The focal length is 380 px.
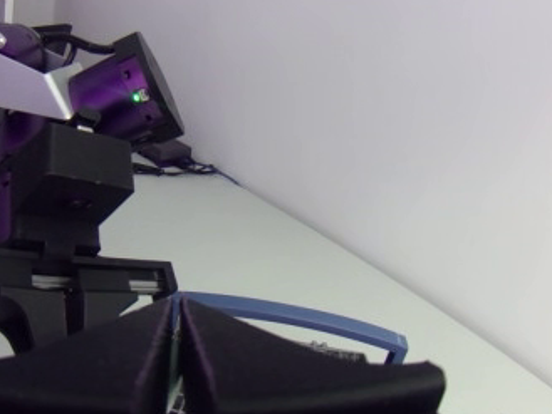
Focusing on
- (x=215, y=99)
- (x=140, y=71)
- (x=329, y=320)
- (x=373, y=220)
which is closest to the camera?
(x=140, y=71)

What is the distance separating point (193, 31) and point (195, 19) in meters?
0.041

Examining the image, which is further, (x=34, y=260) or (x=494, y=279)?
(x=494, y=279)

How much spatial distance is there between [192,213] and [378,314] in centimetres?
48.2

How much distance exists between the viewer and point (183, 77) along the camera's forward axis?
4.006ft

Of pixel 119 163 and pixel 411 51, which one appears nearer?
pixel 119 163

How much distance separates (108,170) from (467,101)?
68.7 cm

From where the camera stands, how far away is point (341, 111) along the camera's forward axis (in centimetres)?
84.4

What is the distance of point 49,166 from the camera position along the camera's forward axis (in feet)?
0.420

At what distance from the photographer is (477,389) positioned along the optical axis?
53.1 cm

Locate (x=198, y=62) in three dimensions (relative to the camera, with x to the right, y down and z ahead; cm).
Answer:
(-23.2, -46.6, 115.0)

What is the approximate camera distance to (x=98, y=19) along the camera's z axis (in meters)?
1.624

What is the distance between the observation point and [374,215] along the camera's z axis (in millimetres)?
833

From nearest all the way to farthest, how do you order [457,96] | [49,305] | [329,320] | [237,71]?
[49,305] < [329,320] < [457,96] < [237,71]

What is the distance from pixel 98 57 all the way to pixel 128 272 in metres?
1.889

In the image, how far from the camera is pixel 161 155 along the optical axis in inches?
43.84

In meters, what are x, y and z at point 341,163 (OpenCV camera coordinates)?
(0.154, -0.099, 0.873)

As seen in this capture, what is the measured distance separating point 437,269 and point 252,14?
784 mm

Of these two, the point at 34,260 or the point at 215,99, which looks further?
the point at 215,99

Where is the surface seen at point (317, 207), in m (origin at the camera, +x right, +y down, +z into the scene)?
(0.104, 0.000, 0.939)

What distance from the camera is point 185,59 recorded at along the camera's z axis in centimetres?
119.0

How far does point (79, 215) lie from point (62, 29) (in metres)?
0.865

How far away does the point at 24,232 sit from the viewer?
0.478 ft
